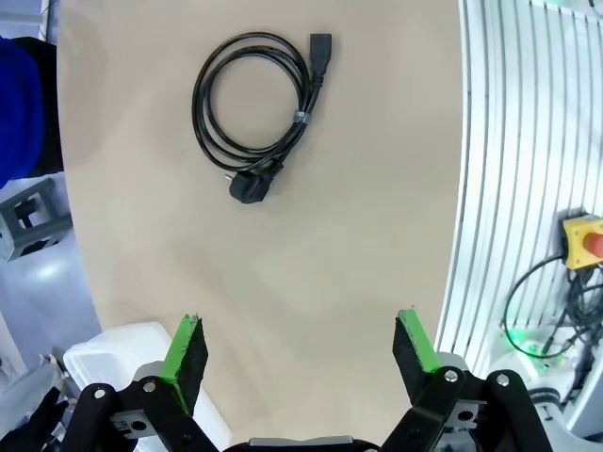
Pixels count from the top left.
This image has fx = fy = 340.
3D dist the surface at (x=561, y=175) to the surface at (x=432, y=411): 0.569 m
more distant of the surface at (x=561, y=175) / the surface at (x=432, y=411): the surface at (x=561, y=175)
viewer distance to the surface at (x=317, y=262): 0.436 m
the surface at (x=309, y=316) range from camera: 0.466 m
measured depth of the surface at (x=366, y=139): 0.373 m
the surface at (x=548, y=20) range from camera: 0.368 m
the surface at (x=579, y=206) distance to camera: 0.457 m
